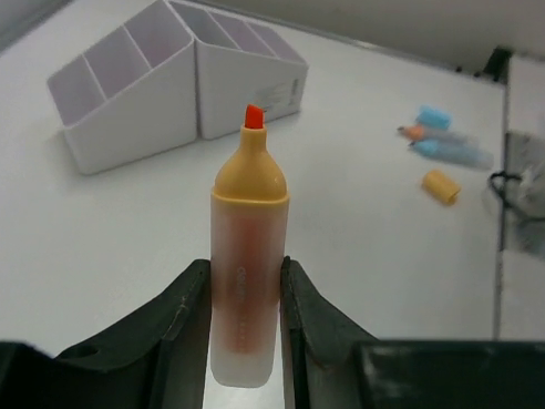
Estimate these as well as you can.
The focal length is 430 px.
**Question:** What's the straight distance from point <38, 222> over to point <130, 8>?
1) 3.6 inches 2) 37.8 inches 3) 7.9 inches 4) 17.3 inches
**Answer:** 4

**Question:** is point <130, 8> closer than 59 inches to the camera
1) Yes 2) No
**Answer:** 1

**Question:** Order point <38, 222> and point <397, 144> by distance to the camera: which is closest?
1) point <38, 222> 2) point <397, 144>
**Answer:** 1

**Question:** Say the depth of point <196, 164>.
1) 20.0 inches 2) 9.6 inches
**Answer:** 1

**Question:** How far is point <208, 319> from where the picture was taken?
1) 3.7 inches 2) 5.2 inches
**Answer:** 2

